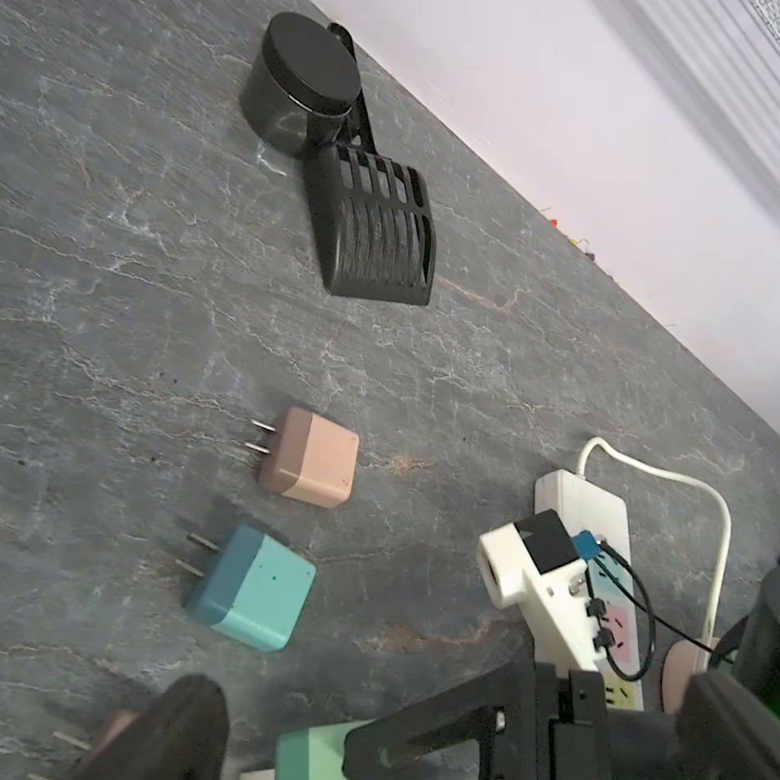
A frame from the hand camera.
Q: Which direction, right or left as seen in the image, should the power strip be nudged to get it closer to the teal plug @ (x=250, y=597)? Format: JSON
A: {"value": "left"}
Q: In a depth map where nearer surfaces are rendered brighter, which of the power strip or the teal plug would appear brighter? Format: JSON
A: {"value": "the teal plug"}
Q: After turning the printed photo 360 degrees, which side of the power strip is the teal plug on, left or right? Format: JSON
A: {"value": "left"}
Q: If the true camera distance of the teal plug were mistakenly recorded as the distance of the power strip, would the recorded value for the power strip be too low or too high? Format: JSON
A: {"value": "too low"}
